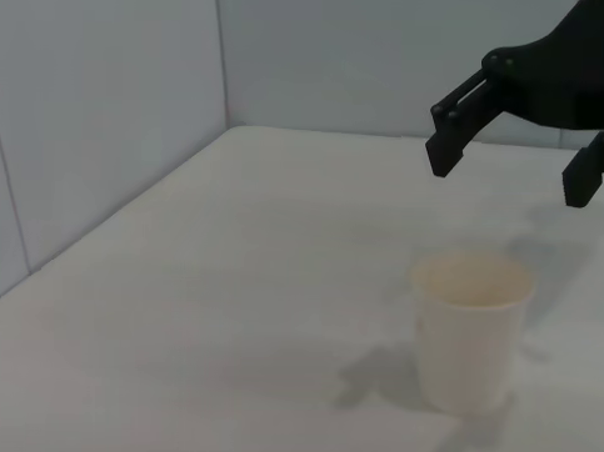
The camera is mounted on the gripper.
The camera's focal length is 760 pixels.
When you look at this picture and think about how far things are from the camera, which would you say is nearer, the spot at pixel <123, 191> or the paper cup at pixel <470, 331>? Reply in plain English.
The paper cup at pixel <470, 331>.

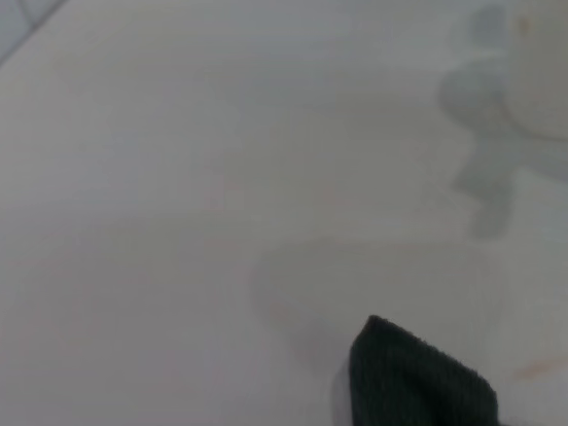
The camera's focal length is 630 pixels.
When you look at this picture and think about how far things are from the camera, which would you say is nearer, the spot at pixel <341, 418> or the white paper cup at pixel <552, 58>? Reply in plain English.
The spot at pixel <341, 418>.

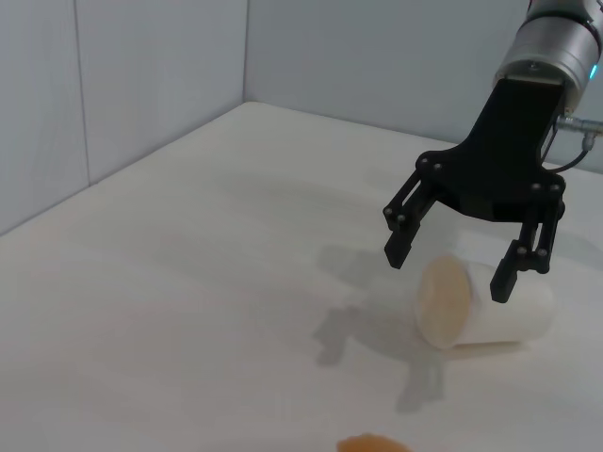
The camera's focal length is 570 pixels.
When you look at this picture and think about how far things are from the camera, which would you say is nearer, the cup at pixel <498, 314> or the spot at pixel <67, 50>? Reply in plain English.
The cup at pixel <498, 314>.

